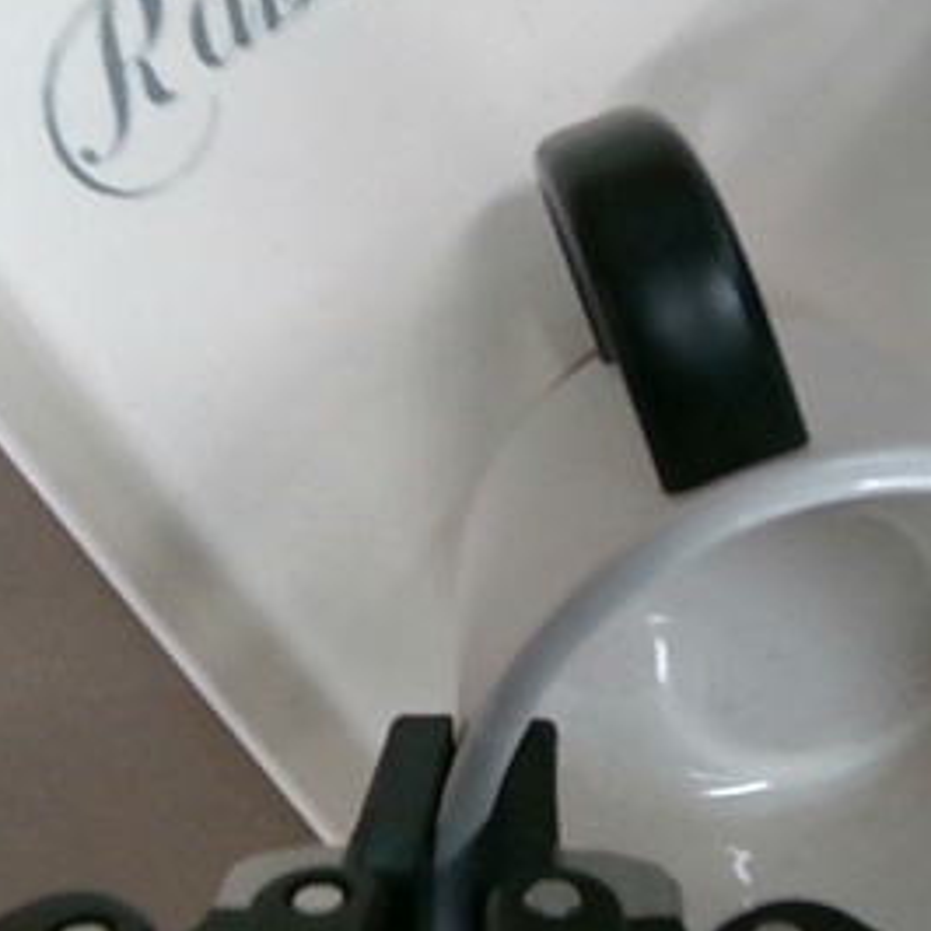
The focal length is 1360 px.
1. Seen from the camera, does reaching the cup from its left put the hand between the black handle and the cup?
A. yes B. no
A
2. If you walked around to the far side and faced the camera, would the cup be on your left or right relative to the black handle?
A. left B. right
A
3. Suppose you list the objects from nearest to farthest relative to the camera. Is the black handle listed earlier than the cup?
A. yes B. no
A
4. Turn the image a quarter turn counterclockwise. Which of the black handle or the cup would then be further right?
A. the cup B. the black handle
A
